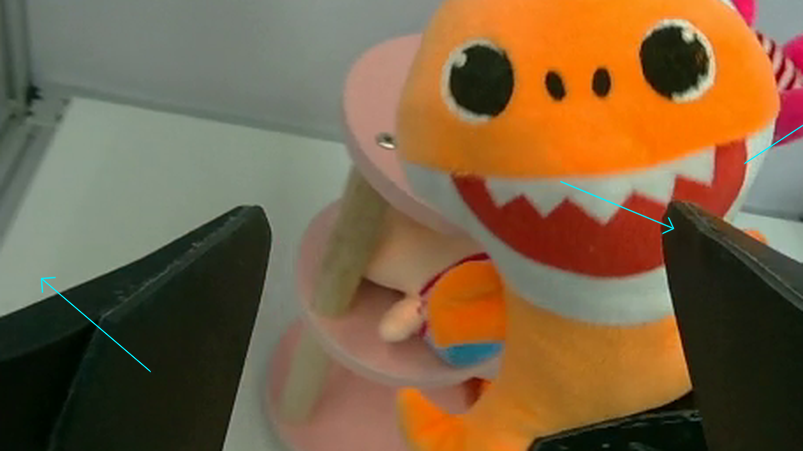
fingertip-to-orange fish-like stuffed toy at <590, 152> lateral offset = Right 3.5 centimetres.
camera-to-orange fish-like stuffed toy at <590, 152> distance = 19.1 centimetres.
